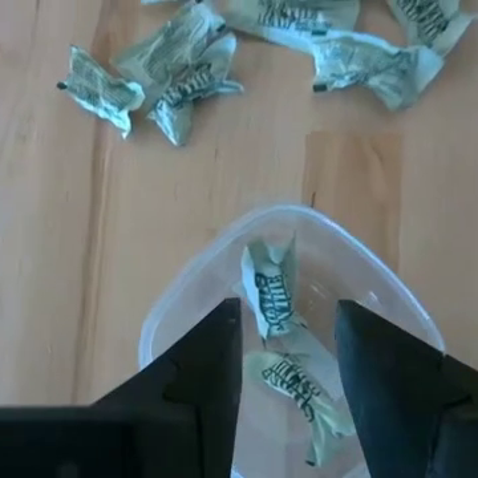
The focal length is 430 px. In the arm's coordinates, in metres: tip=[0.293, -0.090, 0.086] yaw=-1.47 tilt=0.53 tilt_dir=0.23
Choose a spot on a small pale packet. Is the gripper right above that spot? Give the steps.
Small pale packet: pixel (271, 367)
Where the gripper would land: (288, 318)
Gap right in the image ≈ -0.007 m
Gap up in the image ≈ -0.020 m
Image right, in the arm's axes = (cos(yaw), sin(yaw)) = (cos(-1.47), sin(-1.47)) = (0.101, -0.995)
Image up, in the arm's axes = (-sin(yaw), cos(yaw)) = (0.995, 0.101)
Move = gap right × image right + gap up × image up = -0.007 × (0.101, -0.995) + (-0.020) × (0.995, 0.101) = (-0.021, 0.005) m
New position = tip + move = (0.293, -0.090) + (-0.021, 0.005) = (0.272, -0.085) m
Length of the move = √((-0.021)² + 0.005²) = 0.022 m
Lined up (within 0.02 m)? 0.022 ≥ 0.02, so no
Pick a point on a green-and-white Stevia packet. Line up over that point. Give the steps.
Green-and-white Stevia packet: pixel (357, 59)
Where the gripper would land: (288, 318)
Gap right in the image ≈ 0.031 m
Gap up in the image ≈ 0.110 m
Image right, in the arm's axes = (cos(yaw), sin(yaw)) = (cos(-1.47), sin(-1.47)) = (0.101, -0.995)
Image up, in the arm's axes = (-sin(yaw), cos(yaw)) = (0.995, 0.101)
Move = gap right × image right + gap up × image up = 0.031 × (0.101, -0.995) + 0.110 × (0.995, 0.101) = (0.113, -0.020) m
New position = tip + move = (0.293, -0.090) + (0.113, -0.020) = (0.406, -0.110) m
Length of the move = √(0.113² + (-0.020)²) = 0.115 m
Lined up to begin with (within 0.02 m)? 0.115 ≥ 0.02, so no
